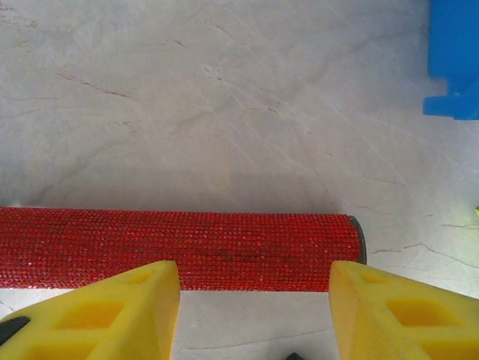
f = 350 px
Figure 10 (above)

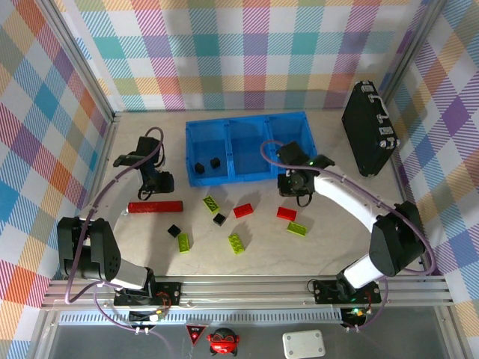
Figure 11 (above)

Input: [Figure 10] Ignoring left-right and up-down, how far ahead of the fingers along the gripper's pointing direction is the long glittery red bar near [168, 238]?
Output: 6.1 centimeters
